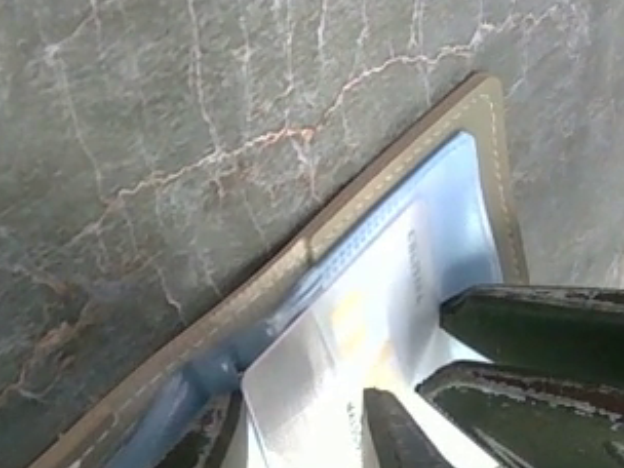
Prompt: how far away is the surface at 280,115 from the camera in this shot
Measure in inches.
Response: Roughly 6 inches.

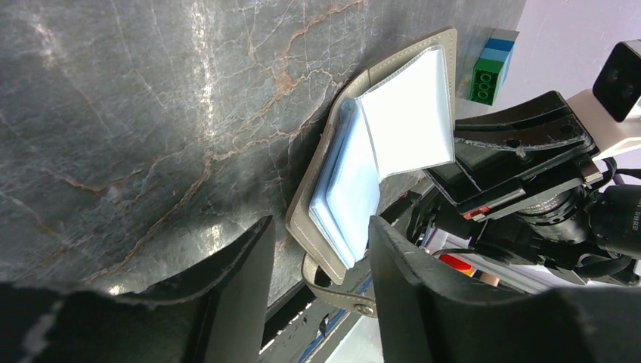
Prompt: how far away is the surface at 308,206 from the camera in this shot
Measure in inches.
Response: Roughly 7 inches.

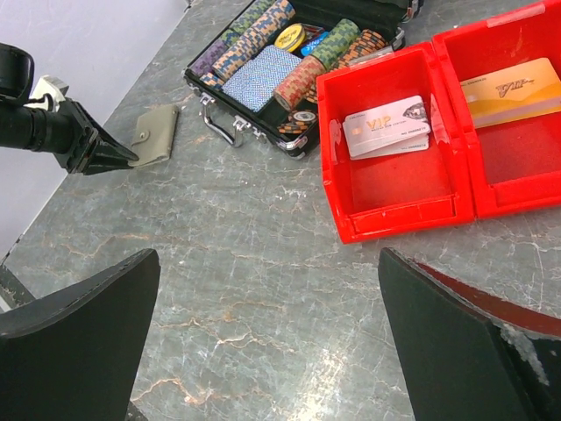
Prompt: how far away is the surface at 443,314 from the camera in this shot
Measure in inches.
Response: Roughly 4 inches.

